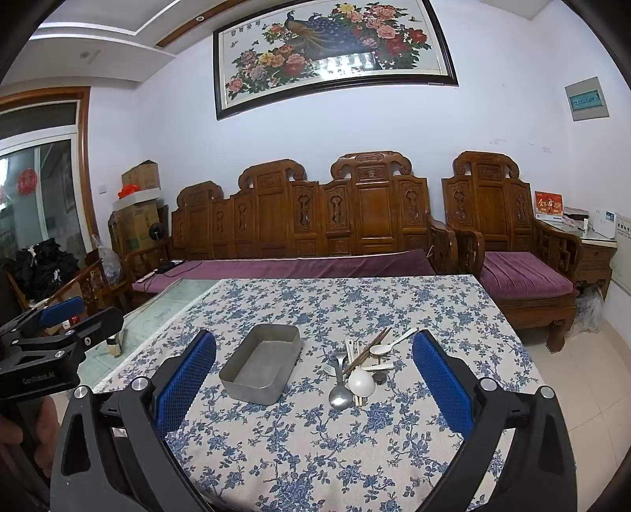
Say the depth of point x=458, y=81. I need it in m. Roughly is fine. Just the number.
1.1
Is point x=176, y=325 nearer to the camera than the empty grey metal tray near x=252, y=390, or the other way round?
empty grey metal tray near x=252, y=390
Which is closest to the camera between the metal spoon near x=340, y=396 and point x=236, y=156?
metal spoon near x=340, y=396
